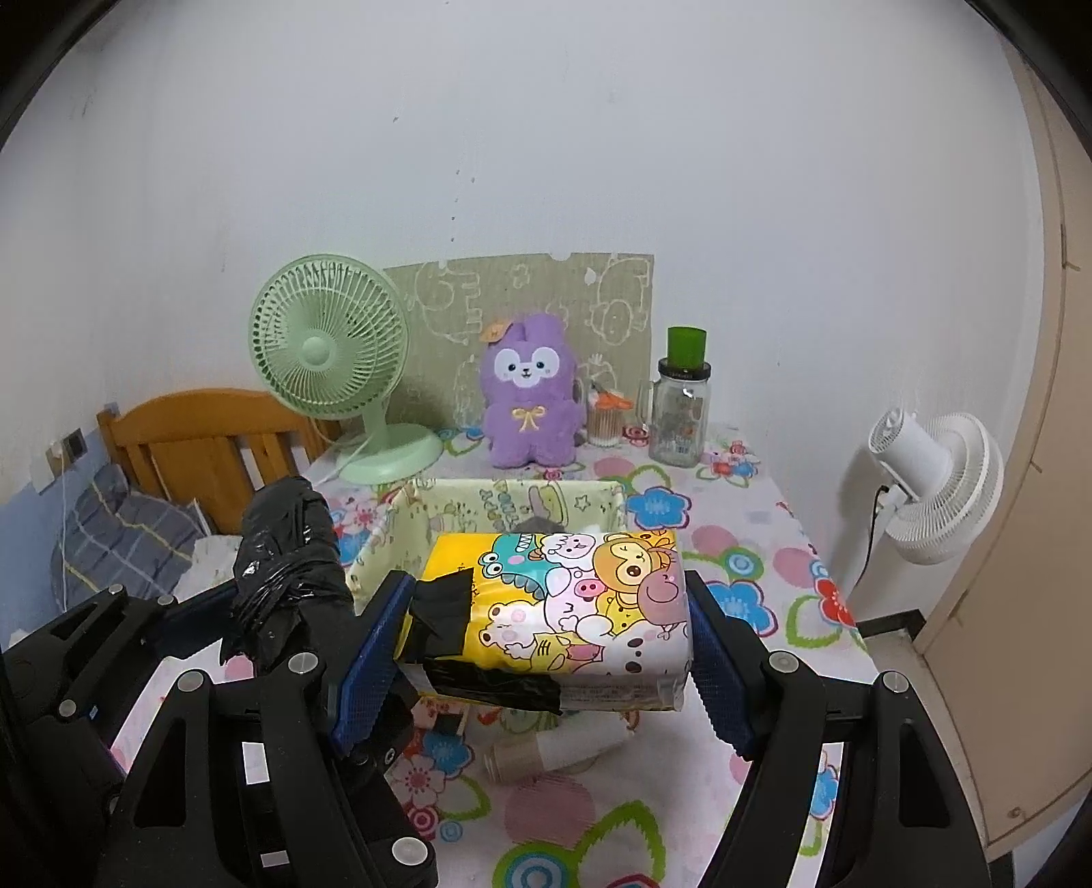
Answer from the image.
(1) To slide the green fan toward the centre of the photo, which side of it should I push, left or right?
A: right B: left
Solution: B
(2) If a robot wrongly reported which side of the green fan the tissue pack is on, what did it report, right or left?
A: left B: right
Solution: A
